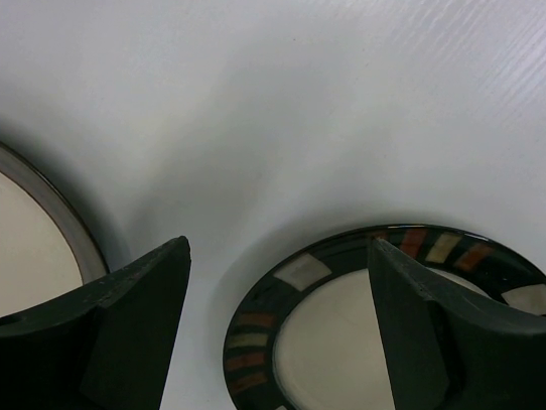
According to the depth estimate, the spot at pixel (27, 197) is twenty-five centimetres from the camera.
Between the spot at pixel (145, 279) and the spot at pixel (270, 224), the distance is thirteen centimetres.
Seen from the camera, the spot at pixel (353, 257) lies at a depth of twenty-three centimetres.
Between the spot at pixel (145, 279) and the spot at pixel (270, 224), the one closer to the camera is the spot at pixel (145, 279).
